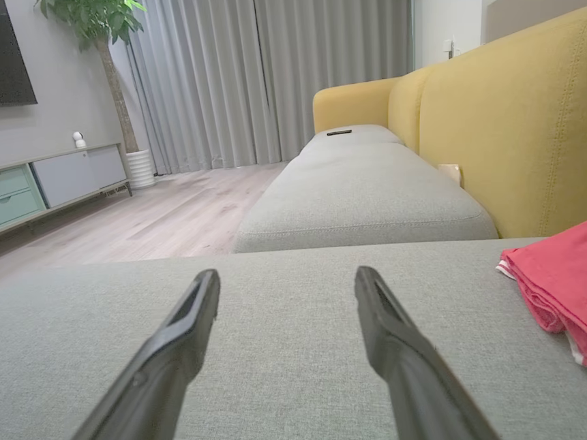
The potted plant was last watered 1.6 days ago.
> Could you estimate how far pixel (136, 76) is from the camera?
3.91 m.
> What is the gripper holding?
Nothing
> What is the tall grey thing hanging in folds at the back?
It is a curtain.
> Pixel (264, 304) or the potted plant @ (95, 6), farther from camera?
The potted plant @ (95, 6).
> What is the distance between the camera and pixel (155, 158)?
4.19 m.
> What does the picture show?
A gripper's two fingers are open over a grey cushioned surface in a living room with a sofa, curtains and a low cabinet.
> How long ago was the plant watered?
It was last watered 1.6 days ago.
